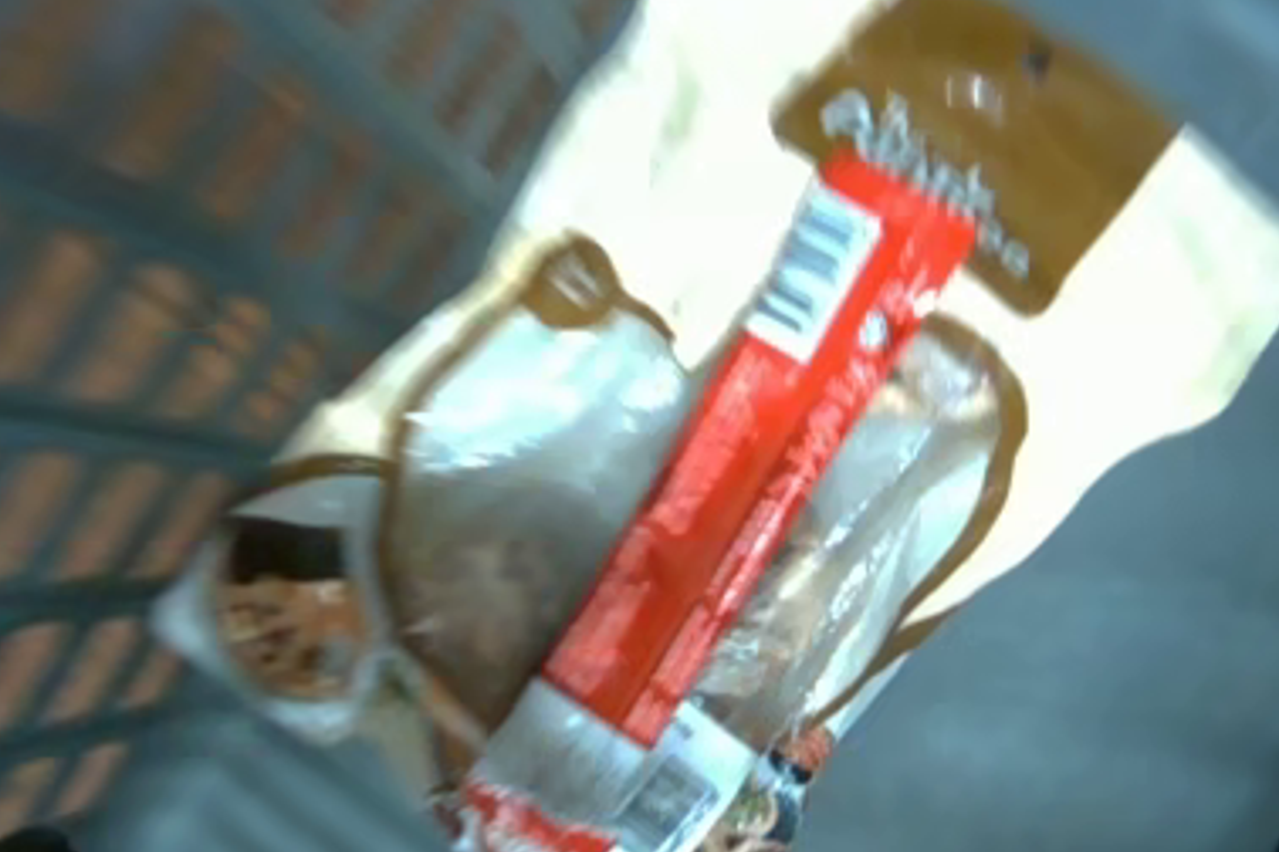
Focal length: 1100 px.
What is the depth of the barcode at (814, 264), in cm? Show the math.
Real span ≈ 3.3 cm
Endpoints: (771, 342), (849, 203)
Apparent span = sqrt((849 - 771)^2 + (342 - 203)^2) = 159 px
Distance = focal length * real span / apparent span = 1100 * 3.3 / 159 = 22.8 cm
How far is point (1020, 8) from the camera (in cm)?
24.2
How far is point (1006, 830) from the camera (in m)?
0.248
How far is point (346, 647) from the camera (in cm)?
23.9
